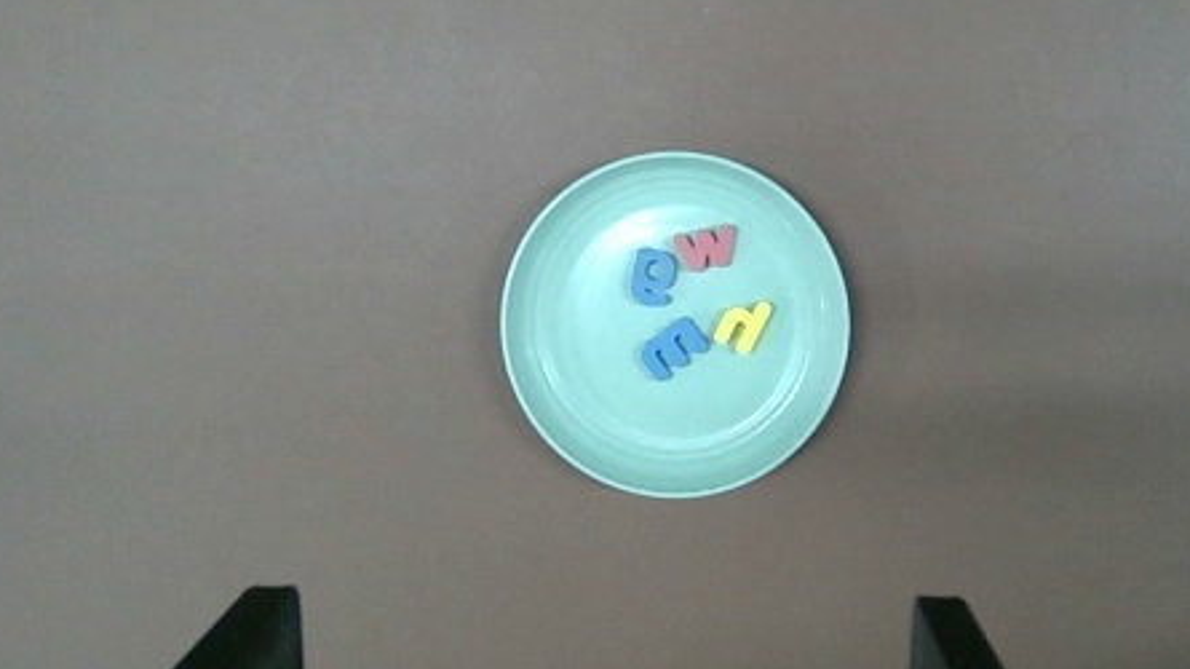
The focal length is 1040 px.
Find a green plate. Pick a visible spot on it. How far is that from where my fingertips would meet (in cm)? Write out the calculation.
Where the fingertips would meet: pixel (609, 647), depth ≈ 16.4 cm
Green plate: pixel (675, 389), depth ≈ 61.5 cm
Ahead = object depth - fingertip depth = 61.5 - 16.4 = 45.1 cm
Right of the fingertips ≈ 1.1 cm
Down from the fingertips ≈ 1.7 cm
Distance = sqrt(ahead^2 + right^2 + down^2) = sqrt(45.1^2 + 1.1^2 + 1.7^2) = 45.1 cm
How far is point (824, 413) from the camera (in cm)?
59.4
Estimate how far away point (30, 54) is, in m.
0.621
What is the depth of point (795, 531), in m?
0.624
